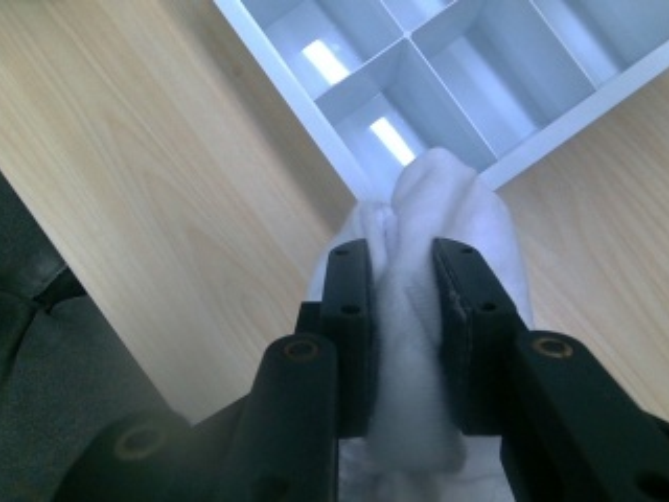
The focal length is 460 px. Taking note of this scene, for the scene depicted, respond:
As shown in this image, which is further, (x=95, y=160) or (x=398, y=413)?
(x=95, y=160)

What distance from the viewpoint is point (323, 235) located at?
0.889 ft

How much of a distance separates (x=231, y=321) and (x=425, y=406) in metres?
0.204

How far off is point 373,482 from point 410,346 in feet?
0.091

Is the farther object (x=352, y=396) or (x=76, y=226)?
(x=76, y=226)

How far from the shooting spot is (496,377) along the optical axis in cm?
7.7

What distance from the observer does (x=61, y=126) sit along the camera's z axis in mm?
282

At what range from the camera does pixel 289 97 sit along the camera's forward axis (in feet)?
0.624

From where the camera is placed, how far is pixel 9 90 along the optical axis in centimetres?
28.5

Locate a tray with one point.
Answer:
(337, 137)

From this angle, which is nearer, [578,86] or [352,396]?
[352,396]

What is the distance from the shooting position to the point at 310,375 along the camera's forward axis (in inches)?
2.53

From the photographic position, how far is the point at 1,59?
0.285 metres

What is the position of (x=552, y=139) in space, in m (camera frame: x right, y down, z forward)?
(0.090, -0.046, 0.182)

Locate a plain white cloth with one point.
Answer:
(410, 314)

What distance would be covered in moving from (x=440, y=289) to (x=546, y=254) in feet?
0.657

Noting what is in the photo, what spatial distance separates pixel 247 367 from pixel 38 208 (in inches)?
6.21

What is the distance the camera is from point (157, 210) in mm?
277

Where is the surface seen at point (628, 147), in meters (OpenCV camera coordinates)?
(0.176, -0.062, 0.261)
